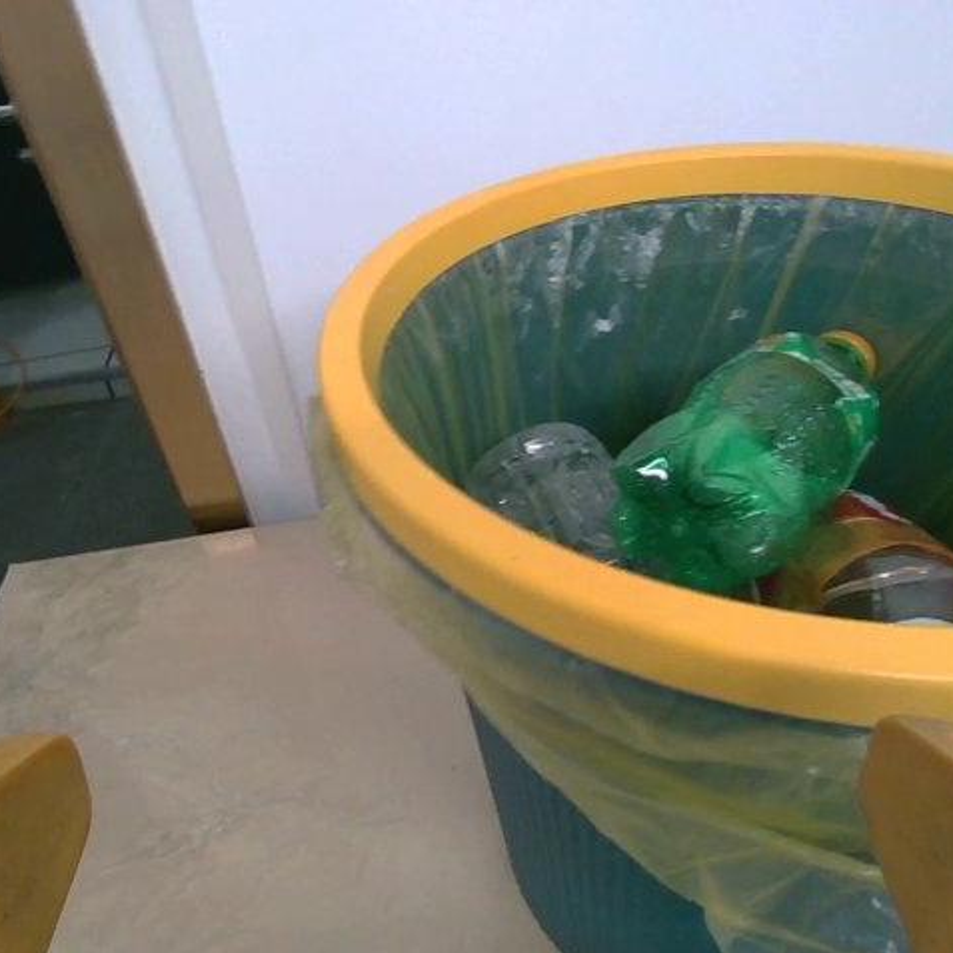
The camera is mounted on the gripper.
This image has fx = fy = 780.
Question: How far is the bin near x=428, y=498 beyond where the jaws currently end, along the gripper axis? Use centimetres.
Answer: about 7.8 cm

